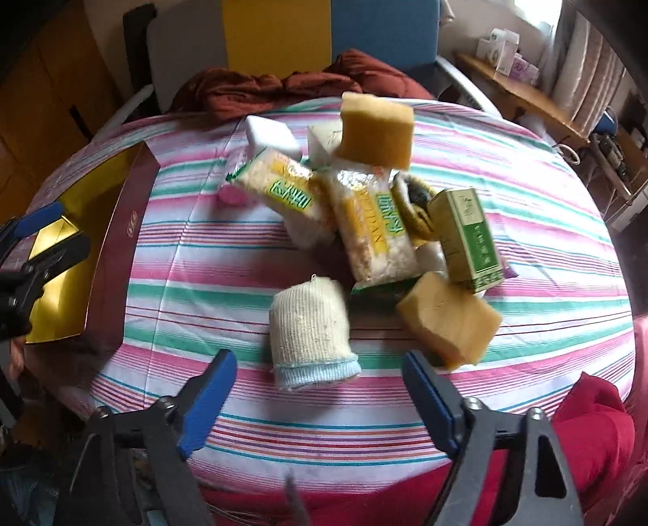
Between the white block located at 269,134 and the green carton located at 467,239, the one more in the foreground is the green carton.
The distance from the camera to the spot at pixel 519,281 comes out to 20.9 centimeters.
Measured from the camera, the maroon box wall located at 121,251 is 20.2 centimeters away.
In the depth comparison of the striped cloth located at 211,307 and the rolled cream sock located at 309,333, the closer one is the rolled cream sock.
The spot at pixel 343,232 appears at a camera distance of 17.9 centimeters.
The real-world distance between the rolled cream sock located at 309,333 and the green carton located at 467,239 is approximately 11.9 centimeters.
